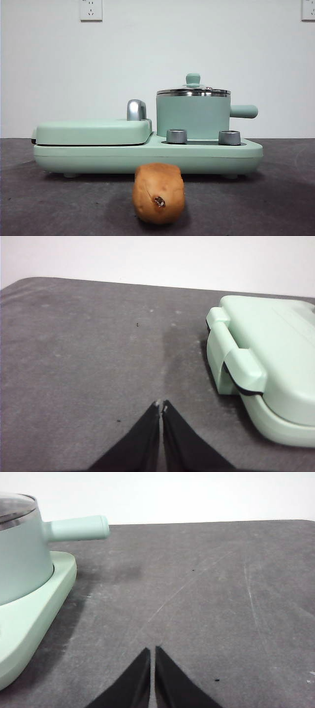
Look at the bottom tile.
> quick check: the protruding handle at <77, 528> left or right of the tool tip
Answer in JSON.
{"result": "left"}
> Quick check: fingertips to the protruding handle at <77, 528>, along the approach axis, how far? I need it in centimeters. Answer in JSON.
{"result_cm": 22.3}
